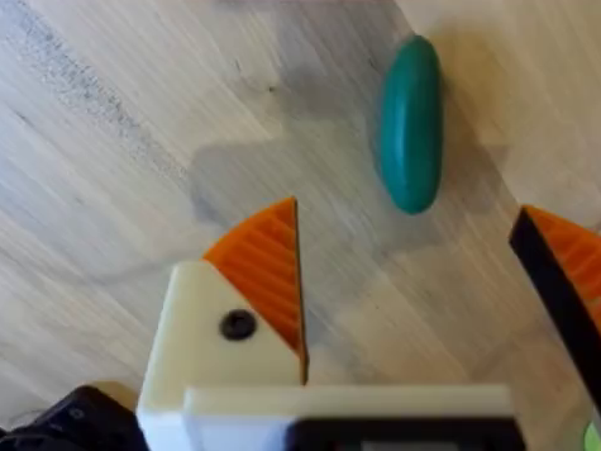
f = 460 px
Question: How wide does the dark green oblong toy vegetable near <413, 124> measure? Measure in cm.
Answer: about 3.1 cm

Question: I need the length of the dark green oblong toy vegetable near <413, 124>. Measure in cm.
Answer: about 9.0 cm

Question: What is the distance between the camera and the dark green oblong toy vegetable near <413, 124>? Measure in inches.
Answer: about 9.0 in

